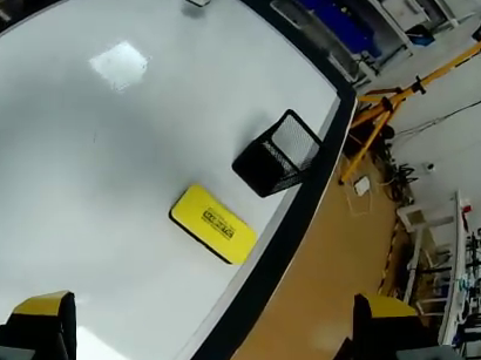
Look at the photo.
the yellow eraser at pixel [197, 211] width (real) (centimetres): 5.2
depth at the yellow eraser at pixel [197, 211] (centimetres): 29.6
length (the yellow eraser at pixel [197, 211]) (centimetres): 11.0
